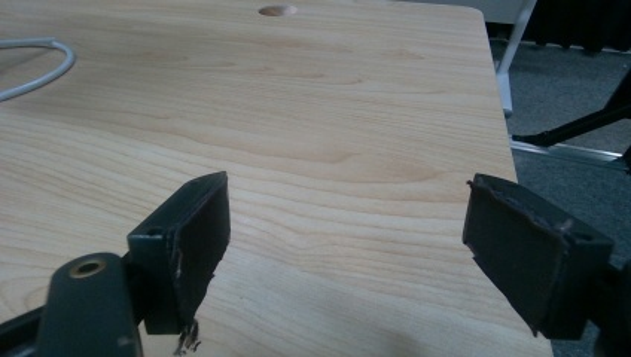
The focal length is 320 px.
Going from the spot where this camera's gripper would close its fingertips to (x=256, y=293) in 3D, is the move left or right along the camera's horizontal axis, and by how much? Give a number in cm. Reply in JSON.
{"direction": "left", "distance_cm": 3.2}

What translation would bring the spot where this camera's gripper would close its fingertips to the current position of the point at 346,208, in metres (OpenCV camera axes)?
(0.007, 0.009, 0.052)

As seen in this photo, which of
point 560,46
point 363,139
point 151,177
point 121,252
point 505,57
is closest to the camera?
point 121,252

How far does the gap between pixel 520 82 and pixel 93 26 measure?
1.695 meters

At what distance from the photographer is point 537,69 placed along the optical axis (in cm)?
161.7

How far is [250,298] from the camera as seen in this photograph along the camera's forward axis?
13.0 centimetres

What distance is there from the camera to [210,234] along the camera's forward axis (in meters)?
0.083

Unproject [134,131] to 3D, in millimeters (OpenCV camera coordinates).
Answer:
(-121, -31, 217)

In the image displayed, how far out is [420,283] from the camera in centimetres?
13.4

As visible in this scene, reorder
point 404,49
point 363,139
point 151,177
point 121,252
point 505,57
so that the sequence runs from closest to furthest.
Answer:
point 121,252 < point 151,177 < point 363,139 < point 404,49 < point 505,57

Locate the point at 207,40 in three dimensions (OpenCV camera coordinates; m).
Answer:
(-0.112, -0.143, 0.336)

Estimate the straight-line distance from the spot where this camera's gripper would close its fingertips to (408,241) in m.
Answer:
0.055

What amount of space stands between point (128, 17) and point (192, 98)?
0.248 meters

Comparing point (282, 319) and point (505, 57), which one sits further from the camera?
point (505, 57)

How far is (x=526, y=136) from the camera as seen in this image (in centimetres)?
117.9

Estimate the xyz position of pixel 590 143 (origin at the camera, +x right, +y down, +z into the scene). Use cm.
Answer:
(98.7, -12.4, 115.2)

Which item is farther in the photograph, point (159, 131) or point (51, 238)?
point (159, 131)

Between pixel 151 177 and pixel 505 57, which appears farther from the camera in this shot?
pixel 505 57

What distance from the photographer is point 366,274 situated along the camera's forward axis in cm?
13.7

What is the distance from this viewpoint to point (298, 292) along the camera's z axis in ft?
0.431

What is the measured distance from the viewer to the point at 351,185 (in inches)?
6.96

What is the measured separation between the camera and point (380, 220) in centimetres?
15.9

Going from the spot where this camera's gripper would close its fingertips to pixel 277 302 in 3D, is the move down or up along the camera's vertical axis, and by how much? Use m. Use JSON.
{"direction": "down", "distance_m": 0.043}

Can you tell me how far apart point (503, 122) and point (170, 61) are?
0.284 m

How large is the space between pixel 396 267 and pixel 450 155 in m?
0.090

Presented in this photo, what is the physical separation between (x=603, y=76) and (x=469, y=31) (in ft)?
5.728

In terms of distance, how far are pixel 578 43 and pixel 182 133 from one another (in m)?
2.281
